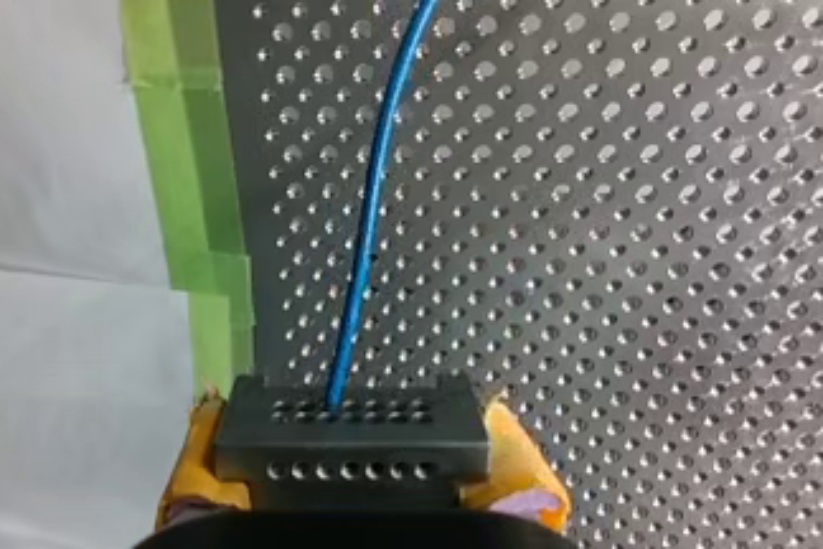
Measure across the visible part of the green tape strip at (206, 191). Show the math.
Real span ≈ 4.6 cm
Opposite edges: (158, 198), (234, 187)
Span in the image = √((234 - 158)² + (198 - 187)²) = 77 px
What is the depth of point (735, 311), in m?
0.400
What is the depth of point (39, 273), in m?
0.483
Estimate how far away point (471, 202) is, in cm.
40.1
